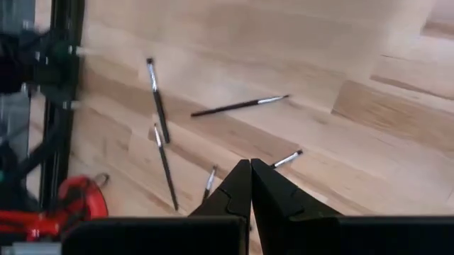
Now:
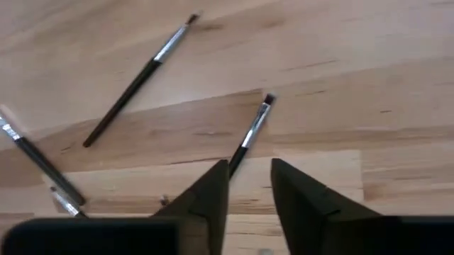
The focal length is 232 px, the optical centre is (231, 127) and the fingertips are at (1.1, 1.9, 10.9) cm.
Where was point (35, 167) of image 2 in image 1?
[154, 108]
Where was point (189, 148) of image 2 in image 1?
[244, 149]
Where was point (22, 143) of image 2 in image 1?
[155, 93]
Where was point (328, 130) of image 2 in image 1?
[318, 182]
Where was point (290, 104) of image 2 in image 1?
[307, 160]
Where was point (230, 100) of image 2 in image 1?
[281, 141]
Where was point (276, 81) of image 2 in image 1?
[307, 146]
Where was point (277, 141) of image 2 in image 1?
[292, 172]
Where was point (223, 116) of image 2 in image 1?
[272, 145]
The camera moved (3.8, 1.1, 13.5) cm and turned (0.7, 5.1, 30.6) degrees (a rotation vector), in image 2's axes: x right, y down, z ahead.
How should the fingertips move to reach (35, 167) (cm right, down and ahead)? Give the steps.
Match in image 1: (154, 108)
Lens distortion: small
Without the rotation = (154, 108) rotated by (-0.7, -5.1, -30.6) degrees = (133, 159)
Disparity in x = 133 - 35 = 98 px
Pixels from centre = 133 - 231 = -98 px
Depth = (focal length * move right - pixels from centre * move ahead) / disparity = (232 * 3.8 - (-98) * 13.5) / 98 = (881.6 - (-1323)) / 98 = 2204.6 / 98 = 22.5 cm
Right of the camera ≈ -19.3 cm
Down from the camera ≈ 3.9 cm
From the fingertips = (right, down, depth) - fingertips = (-19.3, 3.9, 22.5) - (1.1, 1.9, 10.9) = (-20.4, 2.0, 11.6) cm
Between the fingers? no
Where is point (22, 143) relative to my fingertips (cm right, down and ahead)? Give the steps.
Match in image 1: (155, 93)
Lens distortion: small
Without the rotation = (155, 93) rotated by (-0.7, -5.1, -30.6) degrees = (126, 145)
Disparity in x = 126 - 22 = 104 px
Pixels from centre = 126 - 231 = -105 px
Depth = (focal length * move right - pixels from centre * move ahead) / disparity = (232 * 3.8 - (-105) * 13.5) / 104 = (881.6 - (-1417.5)) / 104 = 2299.1 / 104 = 22.1 cm
Right of the camera ≈ -20.2 cm
Down from the camera ≈ 1.5 cm
From the fingertips = (right, down, depth) - fingertips = (-20.2, 1.5, 22.1) - (1.1, 1.9, 10.9) = (-21.3, -0.4, 11.2) cm
Between the fingers? no
